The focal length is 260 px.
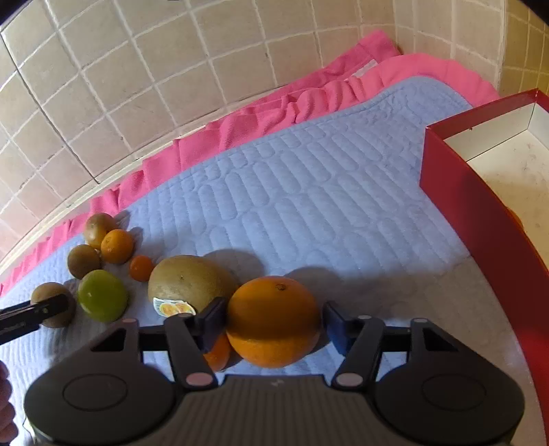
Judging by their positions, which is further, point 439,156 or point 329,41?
point 329,41

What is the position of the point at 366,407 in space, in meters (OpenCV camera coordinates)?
(0.020, 0.036, 0.045)

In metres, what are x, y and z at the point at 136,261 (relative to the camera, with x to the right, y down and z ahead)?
(-0.131, 0.017, 0.217)

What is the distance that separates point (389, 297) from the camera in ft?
0.54

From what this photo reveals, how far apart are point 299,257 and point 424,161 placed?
132 mm

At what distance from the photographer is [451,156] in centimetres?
13.8

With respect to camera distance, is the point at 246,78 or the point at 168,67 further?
the point at 246,78

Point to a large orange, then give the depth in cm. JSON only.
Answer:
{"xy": [273, 320], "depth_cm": 12.0}

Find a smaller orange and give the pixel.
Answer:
[217, 353]

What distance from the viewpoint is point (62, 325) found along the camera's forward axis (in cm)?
20.2

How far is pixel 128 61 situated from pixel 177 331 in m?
0.32

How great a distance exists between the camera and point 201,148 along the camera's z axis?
292 mm

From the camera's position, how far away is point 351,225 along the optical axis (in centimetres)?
20.4

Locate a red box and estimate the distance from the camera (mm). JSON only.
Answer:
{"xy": [480, 212], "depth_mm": 132}

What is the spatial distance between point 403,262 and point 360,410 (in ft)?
0.51

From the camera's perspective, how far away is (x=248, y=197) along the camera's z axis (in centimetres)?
24.5

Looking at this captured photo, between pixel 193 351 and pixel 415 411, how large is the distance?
6.2 cm

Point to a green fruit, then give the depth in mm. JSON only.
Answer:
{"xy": [102, 294], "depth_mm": 186}

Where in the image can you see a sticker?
(173, 308)

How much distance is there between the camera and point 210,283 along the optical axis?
0.543 ft

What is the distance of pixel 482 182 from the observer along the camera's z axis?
11.8cm
